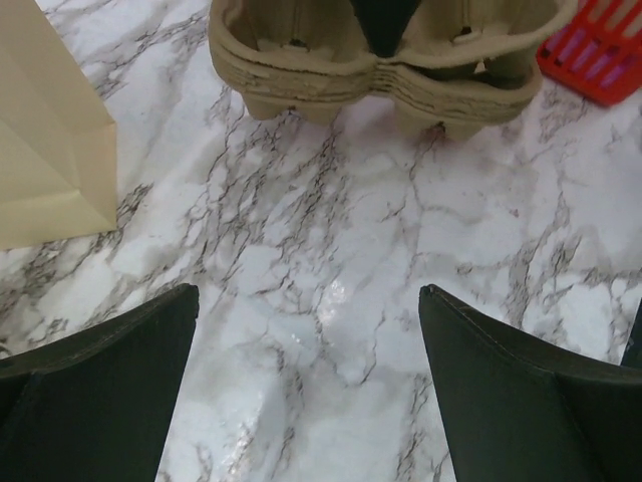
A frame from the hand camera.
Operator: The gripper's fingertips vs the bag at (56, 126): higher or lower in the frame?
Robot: The gripper's fingertips are lower in the frame.
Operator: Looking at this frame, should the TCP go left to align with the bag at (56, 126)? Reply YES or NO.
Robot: YES.
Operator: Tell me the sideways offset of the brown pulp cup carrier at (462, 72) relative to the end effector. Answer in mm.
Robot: Close to 92 mm to the right.
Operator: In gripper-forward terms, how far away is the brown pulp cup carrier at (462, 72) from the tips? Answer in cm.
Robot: 15.4 cm in the pointing direction.
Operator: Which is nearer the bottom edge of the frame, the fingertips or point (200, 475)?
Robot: Point (200, 475) is nearer the bottom of the frame than the fingertips.
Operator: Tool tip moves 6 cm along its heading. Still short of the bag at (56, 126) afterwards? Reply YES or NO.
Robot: YES.
